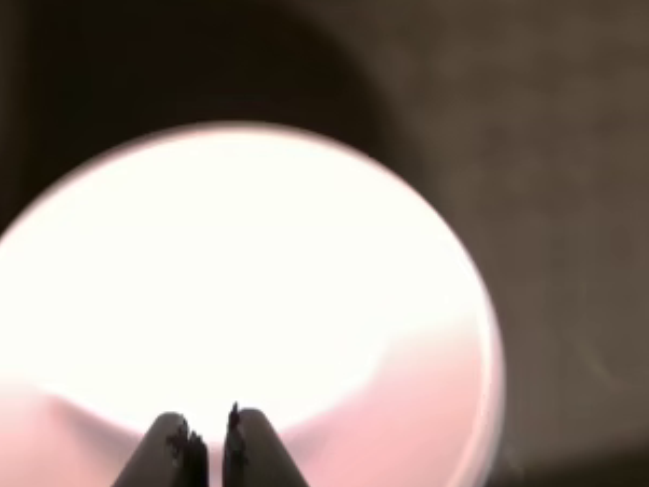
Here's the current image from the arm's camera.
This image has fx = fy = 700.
**Estimate how far from the lens the point at x=315, y=296 is. Measure in cm.**
18.8 cm.

**What's the camera depth reading for the point at x=195, y=410 (cm)?**
19.6 cm.

**Need the closer of the point at x=641, y=24 and the point at x=192, y=158 to the camera.**
The point at x=192, y=158.

